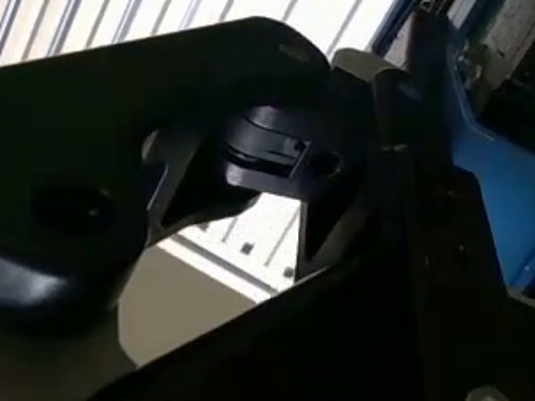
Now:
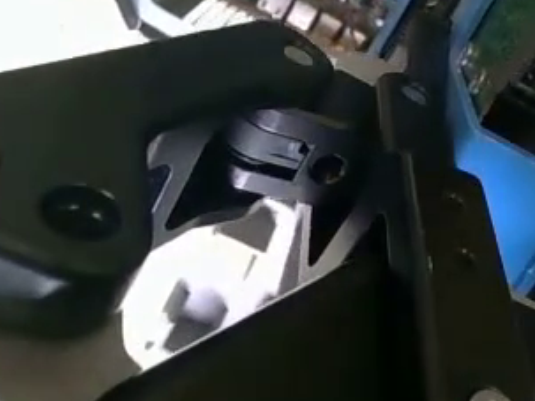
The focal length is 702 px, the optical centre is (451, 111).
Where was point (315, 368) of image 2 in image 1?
on the gripper
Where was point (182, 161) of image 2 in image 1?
on the gripper
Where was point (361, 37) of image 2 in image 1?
out of view
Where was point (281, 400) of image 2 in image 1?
on the gripper
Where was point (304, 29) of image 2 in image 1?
out of view
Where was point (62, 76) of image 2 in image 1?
on the gripper
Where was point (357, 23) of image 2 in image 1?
out of view
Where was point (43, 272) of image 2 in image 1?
on the gripper
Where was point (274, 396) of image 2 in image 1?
on the gripper
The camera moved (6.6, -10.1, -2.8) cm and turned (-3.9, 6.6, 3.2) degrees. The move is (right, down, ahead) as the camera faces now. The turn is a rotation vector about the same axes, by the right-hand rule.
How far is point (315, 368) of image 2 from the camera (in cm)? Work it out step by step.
Same point in image 1: it moves with the camera, so can't triangulate
Depth ≈ 7.2 cm
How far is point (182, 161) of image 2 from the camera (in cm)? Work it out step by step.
Same point in image 1: it moves with the camera, so can't triangulate
Depth ≈ 9.4 cm
